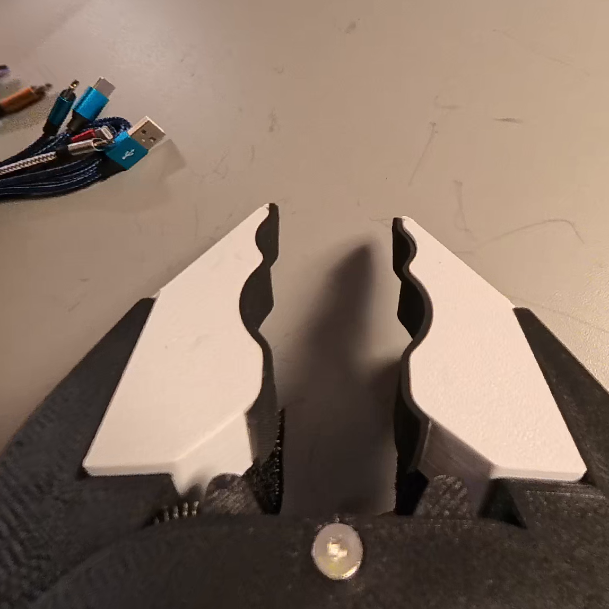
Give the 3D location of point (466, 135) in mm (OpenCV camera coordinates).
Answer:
(68, -72, 166)

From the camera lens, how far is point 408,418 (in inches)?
2.95

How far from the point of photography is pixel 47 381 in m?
0.198

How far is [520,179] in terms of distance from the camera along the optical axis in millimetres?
155

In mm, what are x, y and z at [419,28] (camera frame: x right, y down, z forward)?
(55, -132, 185)

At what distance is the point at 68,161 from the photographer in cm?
21.6

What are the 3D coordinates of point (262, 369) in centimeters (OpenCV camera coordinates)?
(-0.7, 1.1, 8.2)

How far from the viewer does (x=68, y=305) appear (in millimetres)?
205

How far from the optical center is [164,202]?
0.204 metres

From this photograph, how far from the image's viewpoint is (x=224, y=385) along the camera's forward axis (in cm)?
7.9

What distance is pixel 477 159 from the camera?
162 millimetres

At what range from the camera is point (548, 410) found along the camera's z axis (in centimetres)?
7.2

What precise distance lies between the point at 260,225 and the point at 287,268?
0.179 ft

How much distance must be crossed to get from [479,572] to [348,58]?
0.675 ft

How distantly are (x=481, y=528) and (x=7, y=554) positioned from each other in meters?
0.059
